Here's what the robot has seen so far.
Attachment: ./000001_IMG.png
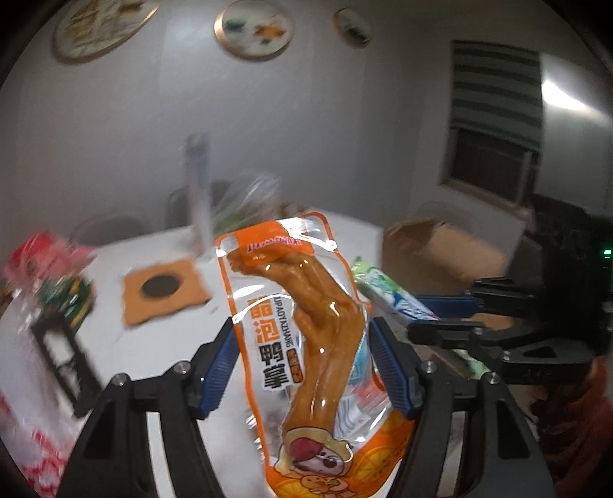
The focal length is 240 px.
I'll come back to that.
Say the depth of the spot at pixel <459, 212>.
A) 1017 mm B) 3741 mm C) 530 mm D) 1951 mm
A
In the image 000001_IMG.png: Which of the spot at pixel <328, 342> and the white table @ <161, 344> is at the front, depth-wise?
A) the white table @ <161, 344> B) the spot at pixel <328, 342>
B
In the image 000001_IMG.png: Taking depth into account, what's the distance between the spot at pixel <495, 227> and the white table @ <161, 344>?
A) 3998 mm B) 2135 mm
B
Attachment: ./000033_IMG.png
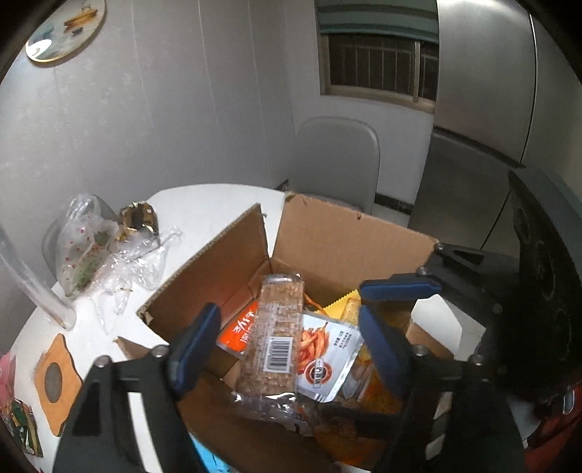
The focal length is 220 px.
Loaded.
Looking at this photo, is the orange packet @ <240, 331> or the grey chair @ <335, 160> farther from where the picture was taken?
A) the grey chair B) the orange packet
A
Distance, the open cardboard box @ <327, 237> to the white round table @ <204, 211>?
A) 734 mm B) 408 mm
B
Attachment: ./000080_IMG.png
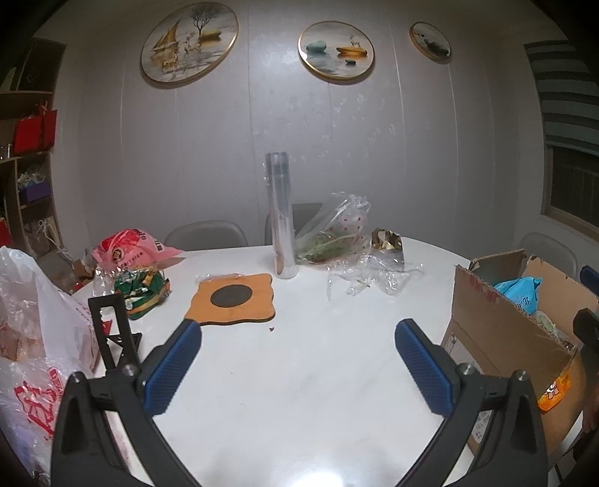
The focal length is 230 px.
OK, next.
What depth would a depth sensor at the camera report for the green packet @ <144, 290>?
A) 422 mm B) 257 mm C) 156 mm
A
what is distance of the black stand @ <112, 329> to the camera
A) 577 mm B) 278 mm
B
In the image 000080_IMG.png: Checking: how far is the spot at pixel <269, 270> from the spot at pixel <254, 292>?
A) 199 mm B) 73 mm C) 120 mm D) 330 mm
C
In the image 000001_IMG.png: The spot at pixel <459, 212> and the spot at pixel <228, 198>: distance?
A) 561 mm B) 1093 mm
B
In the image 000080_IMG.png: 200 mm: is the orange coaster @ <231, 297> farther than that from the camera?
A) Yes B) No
A
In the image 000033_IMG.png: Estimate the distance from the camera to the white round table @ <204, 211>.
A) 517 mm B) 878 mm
A
